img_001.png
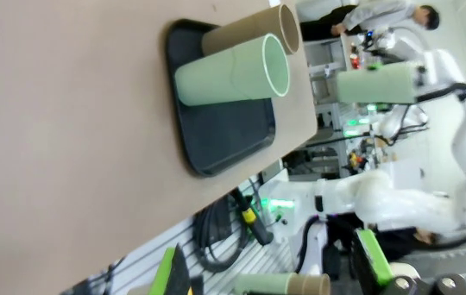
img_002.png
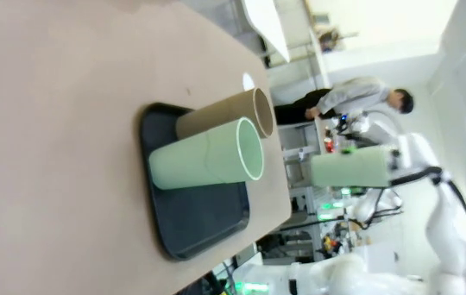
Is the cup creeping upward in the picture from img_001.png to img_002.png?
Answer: No.
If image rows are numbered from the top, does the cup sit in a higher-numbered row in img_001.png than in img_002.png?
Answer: No.
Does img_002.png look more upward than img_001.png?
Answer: Yes.
